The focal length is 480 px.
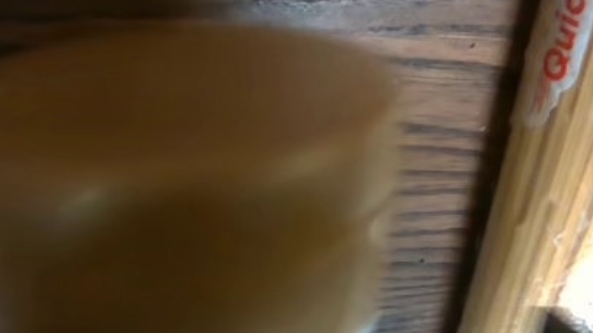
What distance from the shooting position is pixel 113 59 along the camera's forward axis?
8.1 cm

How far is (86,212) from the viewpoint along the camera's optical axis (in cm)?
7.2

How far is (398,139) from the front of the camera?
0.102m

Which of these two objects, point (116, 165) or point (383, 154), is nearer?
point (116, 165)

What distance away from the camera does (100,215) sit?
0.072 meters

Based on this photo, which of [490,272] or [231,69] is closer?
[231,69]

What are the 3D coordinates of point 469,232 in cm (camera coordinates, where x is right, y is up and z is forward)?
(4.3, -1.7, 11.6)

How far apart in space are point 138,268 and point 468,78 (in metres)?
0.075

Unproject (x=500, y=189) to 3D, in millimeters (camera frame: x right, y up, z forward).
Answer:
(47, -5, 106)

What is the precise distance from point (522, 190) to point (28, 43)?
0.099 m

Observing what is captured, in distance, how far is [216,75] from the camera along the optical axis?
3.16 inches

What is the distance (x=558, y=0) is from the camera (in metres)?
0.088

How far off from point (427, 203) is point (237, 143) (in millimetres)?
54

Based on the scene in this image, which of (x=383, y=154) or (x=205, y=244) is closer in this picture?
(x=205, y=244)

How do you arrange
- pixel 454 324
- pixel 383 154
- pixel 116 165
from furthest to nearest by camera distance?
pixel 454 324, pixel 383 154, pixel 116 165

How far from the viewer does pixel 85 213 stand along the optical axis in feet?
0.236

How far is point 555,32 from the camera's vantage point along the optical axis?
0.089m

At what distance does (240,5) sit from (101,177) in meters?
0.039

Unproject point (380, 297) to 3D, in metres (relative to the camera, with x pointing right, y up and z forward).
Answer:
(0.021, -0.033, 0.117)

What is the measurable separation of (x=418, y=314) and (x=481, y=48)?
6.9 centimetres

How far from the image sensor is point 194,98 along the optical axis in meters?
0.078

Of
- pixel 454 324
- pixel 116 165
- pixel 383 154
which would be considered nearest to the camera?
pixel 116 165

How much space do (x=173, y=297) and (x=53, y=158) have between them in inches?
1.09
